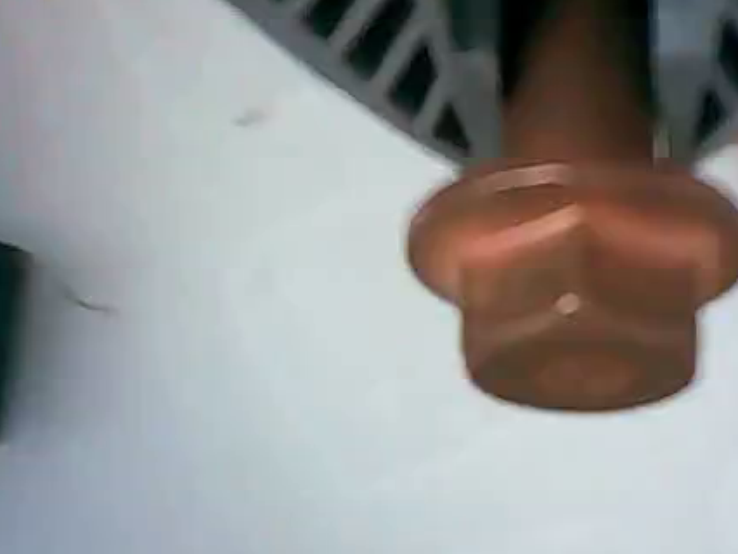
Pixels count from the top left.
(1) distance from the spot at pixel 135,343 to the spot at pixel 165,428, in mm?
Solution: Just about 35 mm.
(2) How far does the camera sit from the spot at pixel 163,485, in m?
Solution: Somewhere near 0.301 m.
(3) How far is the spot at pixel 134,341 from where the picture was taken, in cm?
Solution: Approximately 30.9 cm.
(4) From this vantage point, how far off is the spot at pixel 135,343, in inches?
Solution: 12.1 in from the camera.
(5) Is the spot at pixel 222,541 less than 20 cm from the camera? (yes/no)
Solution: no
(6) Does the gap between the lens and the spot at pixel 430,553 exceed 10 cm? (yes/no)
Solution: yes
